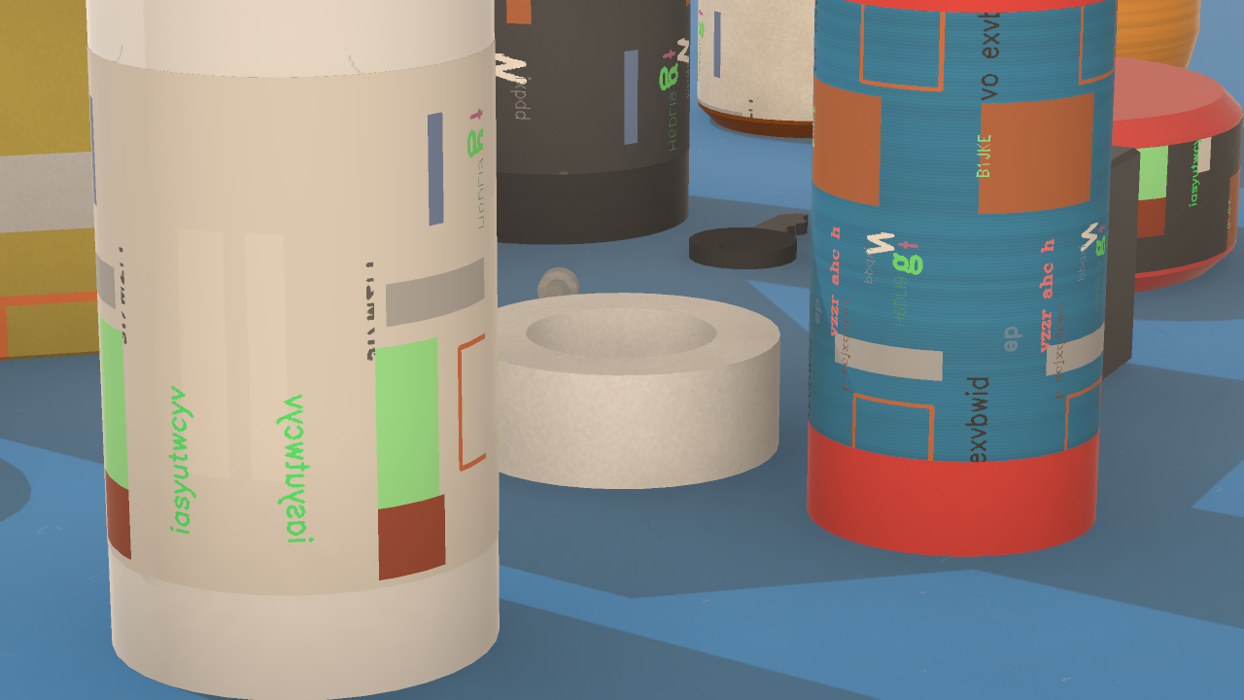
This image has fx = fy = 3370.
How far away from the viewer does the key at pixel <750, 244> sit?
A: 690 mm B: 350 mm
A: 690 mm
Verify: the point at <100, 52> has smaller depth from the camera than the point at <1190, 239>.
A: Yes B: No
A: Yes
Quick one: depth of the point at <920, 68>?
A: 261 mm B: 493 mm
B: 493 mm
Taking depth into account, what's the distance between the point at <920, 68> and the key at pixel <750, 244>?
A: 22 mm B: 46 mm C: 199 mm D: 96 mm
C: 199 mm
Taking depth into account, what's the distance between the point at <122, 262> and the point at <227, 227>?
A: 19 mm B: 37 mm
A: 19 mm
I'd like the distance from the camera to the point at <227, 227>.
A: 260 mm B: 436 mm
B: 436 mm
